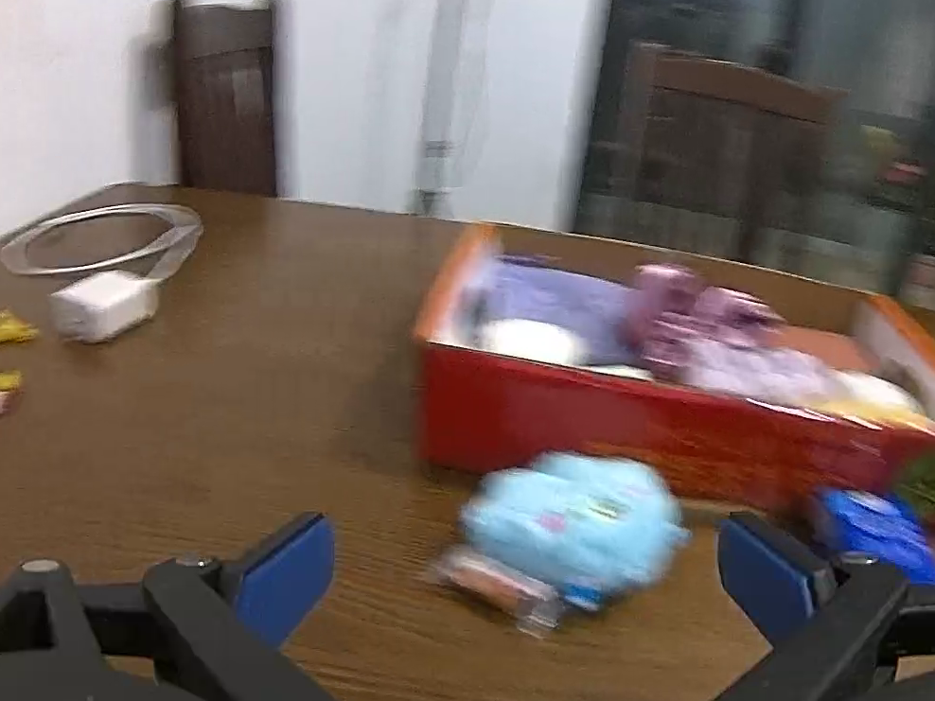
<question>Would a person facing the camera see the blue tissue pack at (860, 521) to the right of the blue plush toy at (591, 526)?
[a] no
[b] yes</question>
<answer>[a]</answer>
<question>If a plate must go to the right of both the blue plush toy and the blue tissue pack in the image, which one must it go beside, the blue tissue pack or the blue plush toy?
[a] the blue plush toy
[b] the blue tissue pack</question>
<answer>[b]</answer>
